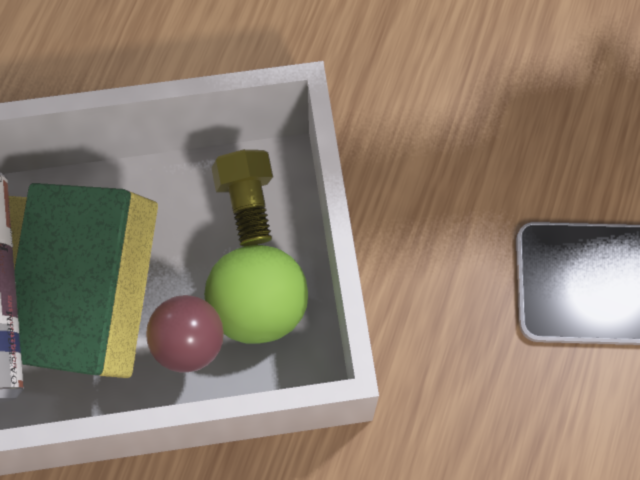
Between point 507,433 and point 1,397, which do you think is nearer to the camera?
point 1,397

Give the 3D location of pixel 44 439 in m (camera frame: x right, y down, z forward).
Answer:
(-0.142, 0.103, 0.541)

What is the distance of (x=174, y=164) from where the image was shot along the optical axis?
26.41 inches

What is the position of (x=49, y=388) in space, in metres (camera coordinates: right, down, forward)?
(-0.161, 0.088, 0.622)

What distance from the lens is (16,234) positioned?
0.628m

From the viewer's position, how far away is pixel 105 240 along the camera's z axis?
56.1 cm

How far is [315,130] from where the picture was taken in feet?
1.971

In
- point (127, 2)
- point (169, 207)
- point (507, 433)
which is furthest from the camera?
point (127, 2)

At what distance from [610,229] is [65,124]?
13.29 inches

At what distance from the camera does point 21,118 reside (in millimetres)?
604

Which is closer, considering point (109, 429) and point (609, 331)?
point (109, 429)

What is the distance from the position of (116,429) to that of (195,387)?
0.284 ft

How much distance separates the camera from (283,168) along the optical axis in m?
0.670

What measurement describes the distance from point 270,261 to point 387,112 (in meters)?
0.154

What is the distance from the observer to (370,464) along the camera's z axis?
0.610m

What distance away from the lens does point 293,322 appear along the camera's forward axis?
59.8 cm

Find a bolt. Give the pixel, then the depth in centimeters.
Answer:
(246, 191), 59.7 centimeters

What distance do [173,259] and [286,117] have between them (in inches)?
4.44
